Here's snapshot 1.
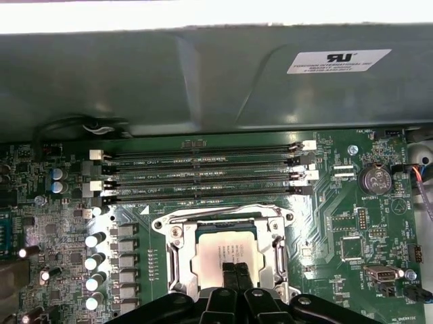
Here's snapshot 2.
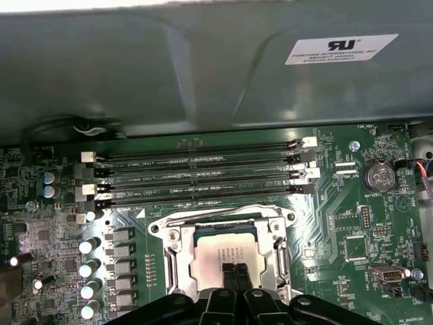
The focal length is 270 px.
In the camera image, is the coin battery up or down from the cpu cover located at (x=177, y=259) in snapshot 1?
up
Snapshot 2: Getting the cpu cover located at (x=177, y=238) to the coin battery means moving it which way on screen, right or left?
right
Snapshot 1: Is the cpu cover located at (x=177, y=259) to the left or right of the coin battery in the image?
left
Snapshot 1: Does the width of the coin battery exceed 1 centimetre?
yes
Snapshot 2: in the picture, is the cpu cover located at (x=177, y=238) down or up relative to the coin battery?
down
